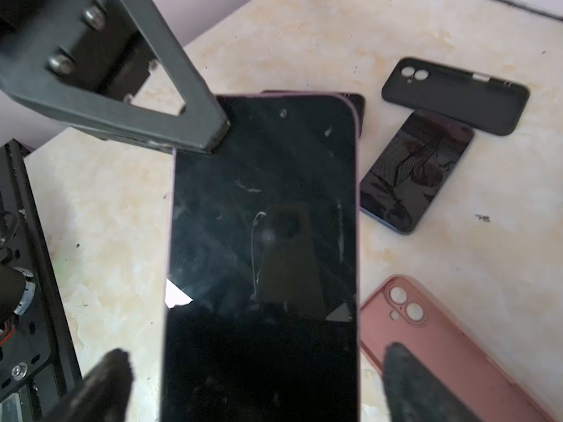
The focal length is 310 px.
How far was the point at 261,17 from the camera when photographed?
54.4 centimetres

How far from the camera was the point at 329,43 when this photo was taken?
0.478m

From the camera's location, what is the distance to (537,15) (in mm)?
429

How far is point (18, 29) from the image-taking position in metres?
0.100

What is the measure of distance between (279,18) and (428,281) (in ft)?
1.541

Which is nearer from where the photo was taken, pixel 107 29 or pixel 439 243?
pixel 107 29

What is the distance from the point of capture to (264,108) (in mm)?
115

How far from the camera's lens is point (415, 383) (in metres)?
0.085

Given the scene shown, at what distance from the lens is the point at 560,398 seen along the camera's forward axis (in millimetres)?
256

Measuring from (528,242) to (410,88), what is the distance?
210 millimetres

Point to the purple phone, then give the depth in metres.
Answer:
(261, 259), 0.109 metres

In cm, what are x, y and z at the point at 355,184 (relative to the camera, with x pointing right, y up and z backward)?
(2.5, 0.9, -11.0)

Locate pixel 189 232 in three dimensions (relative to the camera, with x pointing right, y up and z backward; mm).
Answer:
(-35, -7, -113)

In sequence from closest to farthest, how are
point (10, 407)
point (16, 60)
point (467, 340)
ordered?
1. point (16, 60)
2. point (467, 340)
3. point (10, 407)

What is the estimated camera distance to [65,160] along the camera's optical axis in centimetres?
46.2

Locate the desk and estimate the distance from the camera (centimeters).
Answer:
(447, 21), 45.5 centimeters

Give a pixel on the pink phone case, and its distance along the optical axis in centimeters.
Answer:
[465,377], 26.8 centimeters

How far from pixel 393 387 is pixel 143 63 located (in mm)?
156

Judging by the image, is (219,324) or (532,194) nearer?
(219,324)

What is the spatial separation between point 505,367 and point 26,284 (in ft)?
1.592
